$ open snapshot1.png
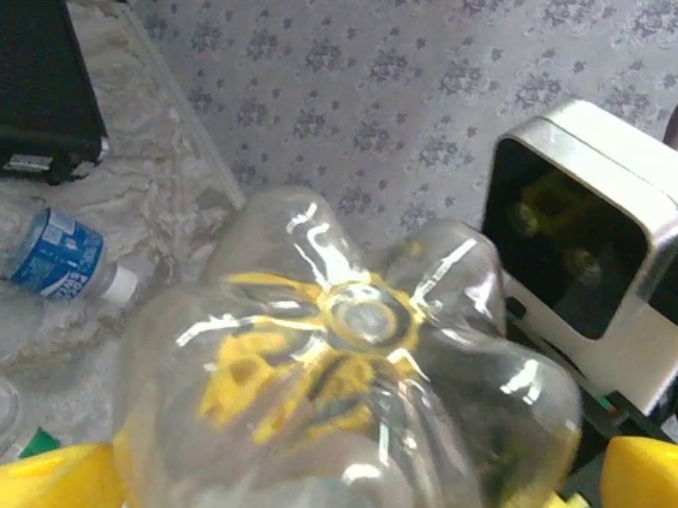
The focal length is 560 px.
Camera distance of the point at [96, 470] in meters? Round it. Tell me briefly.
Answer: 0.09 m.
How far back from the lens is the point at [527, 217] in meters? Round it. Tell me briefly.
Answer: Estimated at 0.13 m.
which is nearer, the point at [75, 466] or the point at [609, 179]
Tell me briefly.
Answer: The point at [75, 466], it seems.
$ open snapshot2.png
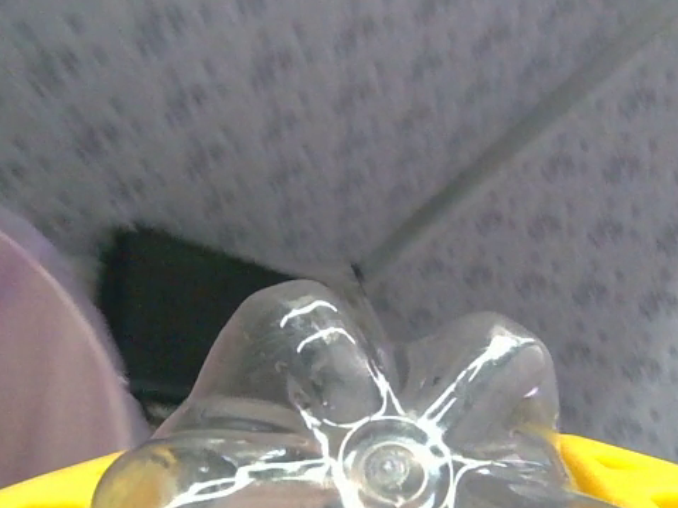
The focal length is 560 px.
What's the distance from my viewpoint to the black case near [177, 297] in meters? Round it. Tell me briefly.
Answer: 0.59 m, roughly.
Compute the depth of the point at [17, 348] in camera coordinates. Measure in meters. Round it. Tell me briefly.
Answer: About 0.26 m.
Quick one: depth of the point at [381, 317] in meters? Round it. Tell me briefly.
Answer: About 0.99 m from the camera.
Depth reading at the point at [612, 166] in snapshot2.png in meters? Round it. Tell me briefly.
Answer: Around 0.74 m.
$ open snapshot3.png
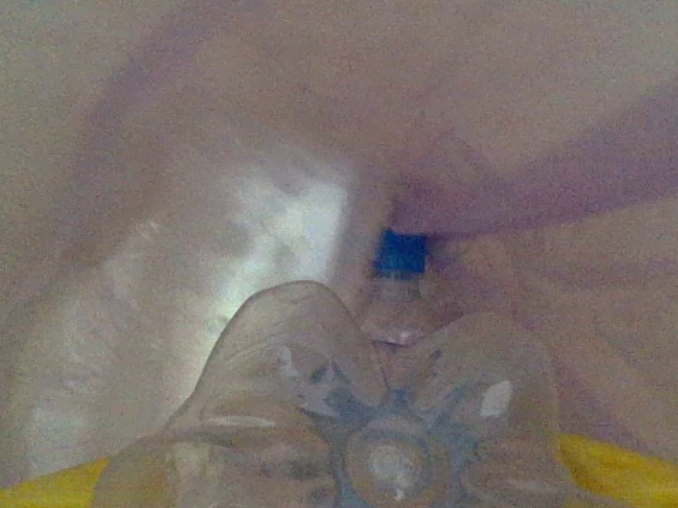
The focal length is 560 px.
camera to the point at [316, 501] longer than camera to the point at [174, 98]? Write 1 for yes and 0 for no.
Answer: 0
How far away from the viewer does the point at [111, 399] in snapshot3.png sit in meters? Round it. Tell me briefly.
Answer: Estimated at 0.26 m.
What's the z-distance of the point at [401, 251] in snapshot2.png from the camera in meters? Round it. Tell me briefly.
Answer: Close to 0.96 m.
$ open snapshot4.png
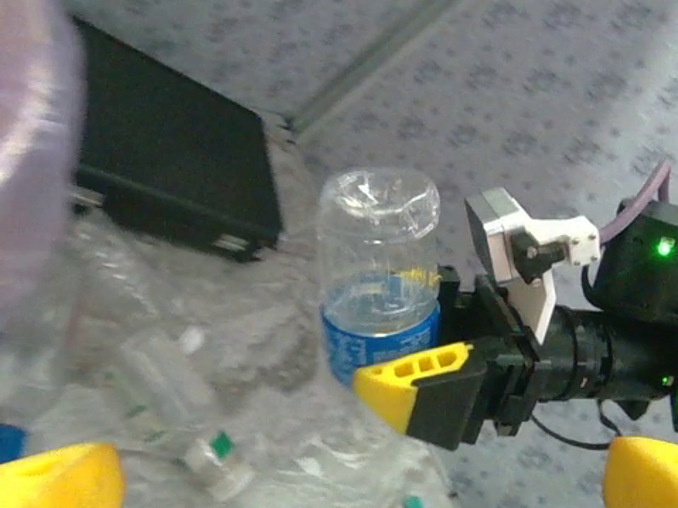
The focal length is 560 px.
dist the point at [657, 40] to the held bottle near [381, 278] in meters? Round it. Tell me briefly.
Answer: roughly 0.60 m
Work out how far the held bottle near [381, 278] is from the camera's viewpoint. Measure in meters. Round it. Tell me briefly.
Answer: Roughly 0.29 m.
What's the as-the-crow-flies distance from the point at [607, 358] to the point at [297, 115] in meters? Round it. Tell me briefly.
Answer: ~0.74 m
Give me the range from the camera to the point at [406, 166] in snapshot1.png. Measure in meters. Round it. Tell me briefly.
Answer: That's 0.68 m.
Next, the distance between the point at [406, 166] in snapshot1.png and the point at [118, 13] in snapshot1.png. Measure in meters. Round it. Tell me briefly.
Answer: They're about 0.41 m apart.
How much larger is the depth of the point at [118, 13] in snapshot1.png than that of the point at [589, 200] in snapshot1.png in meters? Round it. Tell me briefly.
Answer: 0.58 m, approximately.
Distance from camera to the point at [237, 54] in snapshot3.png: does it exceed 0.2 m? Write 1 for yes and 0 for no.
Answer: 0
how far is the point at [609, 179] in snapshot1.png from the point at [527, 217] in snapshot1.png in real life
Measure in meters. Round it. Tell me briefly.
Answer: Approximately 0.02 m.
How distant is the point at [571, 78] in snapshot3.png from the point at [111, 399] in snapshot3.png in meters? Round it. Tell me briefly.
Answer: Somewhere around 0.24 m.
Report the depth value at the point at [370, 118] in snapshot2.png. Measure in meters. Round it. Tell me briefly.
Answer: Maybe 0.66 m.
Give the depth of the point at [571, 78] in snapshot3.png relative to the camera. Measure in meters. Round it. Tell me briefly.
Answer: I'd say 0.09 m.
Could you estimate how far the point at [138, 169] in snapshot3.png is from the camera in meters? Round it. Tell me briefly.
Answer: 0.20 m.
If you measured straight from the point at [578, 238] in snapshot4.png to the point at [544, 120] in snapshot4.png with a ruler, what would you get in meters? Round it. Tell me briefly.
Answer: Best guess: 0.53 m.
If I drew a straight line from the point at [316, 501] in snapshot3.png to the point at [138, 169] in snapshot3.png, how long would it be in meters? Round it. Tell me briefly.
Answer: Best guess: 0.16 m.
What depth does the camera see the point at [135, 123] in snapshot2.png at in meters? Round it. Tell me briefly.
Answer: The camera is 0.51 m from the point at [135, 123] in snapshot2.png.
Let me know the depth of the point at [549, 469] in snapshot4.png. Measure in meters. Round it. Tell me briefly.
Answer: Looks like 0.76 m.
